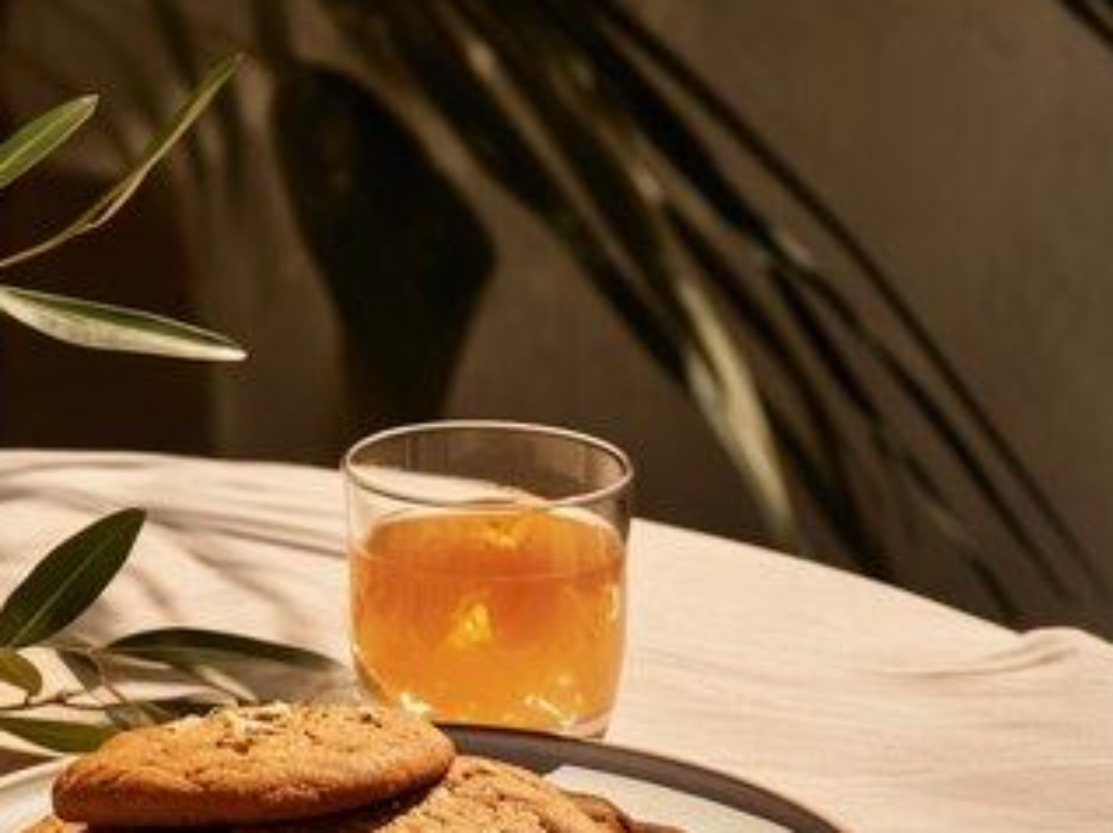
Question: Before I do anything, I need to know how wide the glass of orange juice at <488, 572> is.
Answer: The glass of orange juice at <488, 572> measures 0.3 feet across.

